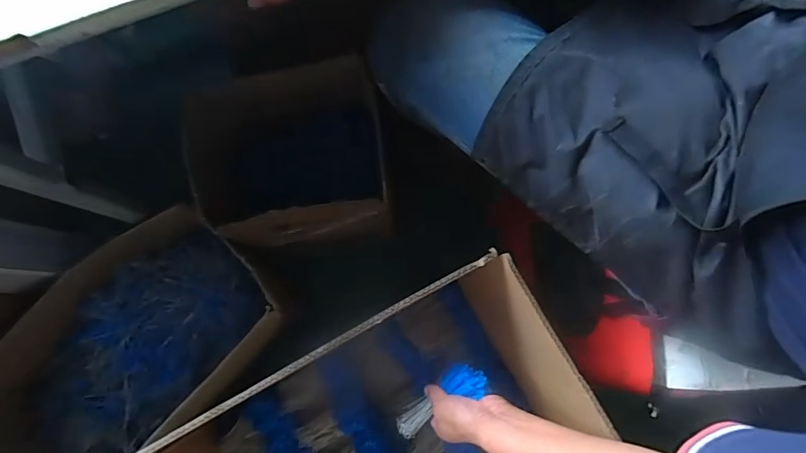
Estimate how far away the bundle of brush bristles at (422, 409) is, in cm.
61.3
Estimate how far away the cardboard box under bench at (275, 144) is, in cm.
72.1
